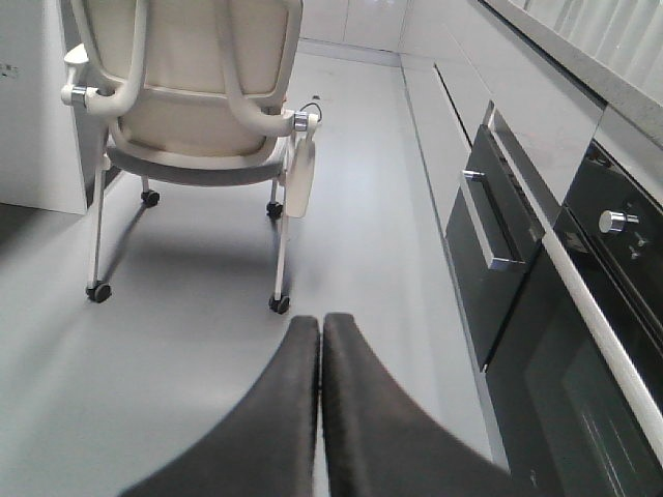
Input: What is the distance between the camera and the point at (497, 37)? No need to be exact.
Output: 1.42 metres
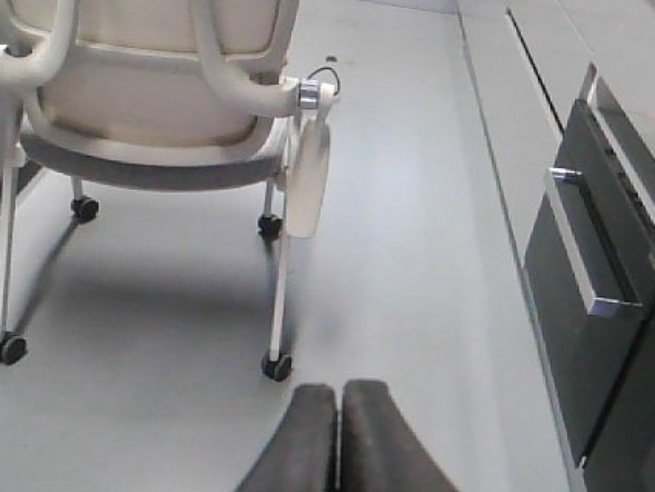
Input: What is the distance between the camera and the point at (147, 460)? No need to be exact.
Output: 1.25 metres
